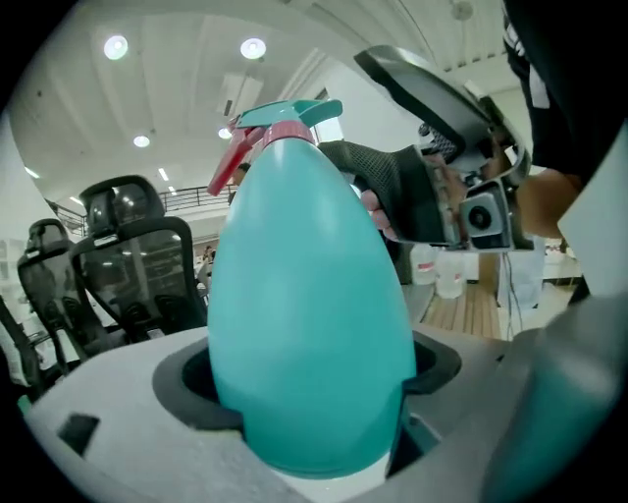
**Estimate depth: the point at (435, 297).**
127.6 cm

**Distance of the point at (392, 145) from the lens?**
189.0 cm

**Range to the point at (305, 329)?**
5.0 cm

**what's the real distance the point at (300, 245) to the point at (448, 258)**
170.7 cm

